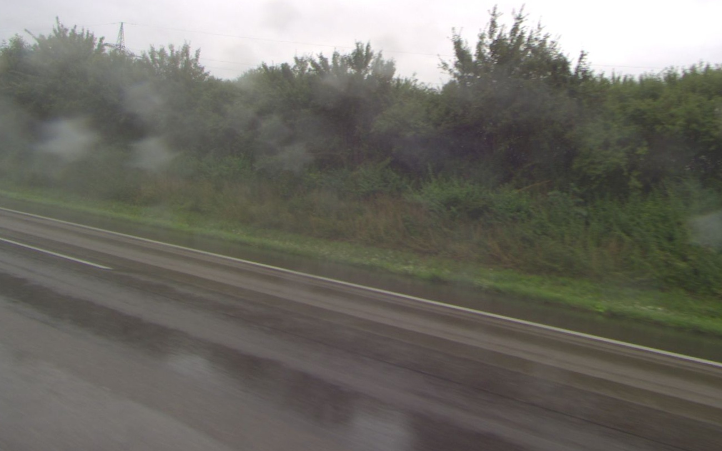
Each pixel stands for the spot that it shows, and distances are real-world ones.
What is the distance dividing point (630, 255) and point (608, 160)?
145 inches

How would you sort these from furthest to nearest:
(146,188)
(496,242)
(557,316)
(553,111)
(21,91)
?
(21,91) > (146,188) > (553,111) > (496,242) > (557,316)

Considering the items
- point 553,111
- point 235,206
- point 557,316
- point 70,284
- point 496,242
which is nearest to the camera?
point 70,284

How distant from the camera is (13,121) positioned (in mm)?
38552

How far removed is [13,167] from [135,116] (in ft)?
27.1

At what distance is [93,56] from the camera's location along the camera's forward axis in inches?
1549

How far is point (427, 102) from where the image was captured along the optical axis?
23.1 meters

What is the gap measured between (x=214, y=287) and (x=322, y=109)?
18.0m

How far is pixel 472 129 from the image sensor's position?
2232 centimetres

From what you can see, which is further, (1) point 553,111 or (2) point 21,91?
(2) point 21,91

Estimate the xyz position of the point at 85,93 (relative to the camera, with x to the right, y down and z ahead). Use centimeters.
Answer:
(-1659, -770, 3390)

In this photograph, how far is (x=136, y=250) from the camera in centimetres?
1233

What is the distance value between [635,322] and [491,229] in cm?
643

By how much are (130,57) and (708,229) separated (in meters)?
32.6

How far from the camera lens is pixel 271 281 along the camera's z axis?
10.3 meters

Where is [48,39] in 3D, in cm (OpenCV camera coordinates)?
(-2071, -1193, 3733)

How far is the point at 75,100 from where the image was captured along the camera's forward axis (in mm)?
37685

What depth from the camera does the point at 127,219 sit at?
2208 centimetres

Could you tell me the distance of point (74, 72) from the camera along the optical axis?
114ft

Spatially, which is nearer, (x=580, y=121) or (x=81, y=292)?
(x=81, y=292)

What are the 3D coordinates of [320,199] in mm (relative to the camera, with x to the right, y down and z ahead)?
(-1643, -1042, 22287)

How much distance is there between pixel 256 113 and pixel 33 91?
19.7 metres

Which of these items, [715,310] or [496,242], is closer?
[715,310]
